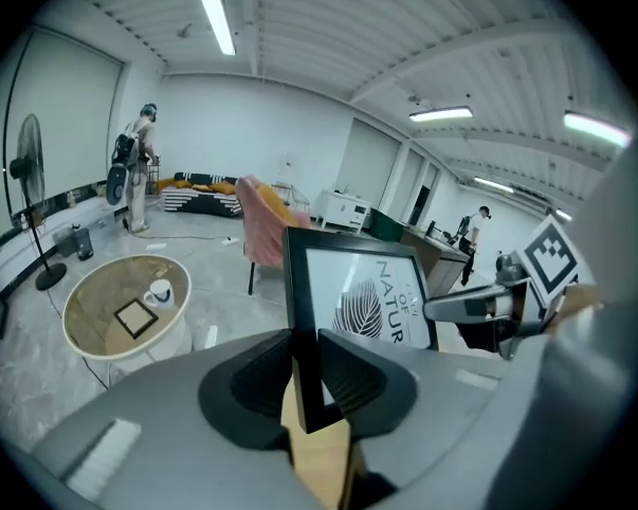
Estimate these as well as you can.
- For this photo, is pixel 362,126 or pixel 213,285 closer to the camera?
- That would be pixel 213,285.
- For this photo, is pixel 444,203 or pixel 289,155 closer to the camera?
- That would be pixel 289,155.
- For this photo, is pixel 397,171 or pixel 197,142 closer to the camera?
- That would be pixel 197,142.
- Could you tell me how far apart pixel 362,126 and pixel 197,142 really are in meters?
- The distance is about 3.68m.
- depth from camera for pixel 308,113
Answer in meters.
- Looks like 2.68m.
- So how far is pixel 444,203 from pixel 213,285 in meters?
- Best guess: 6.93m.
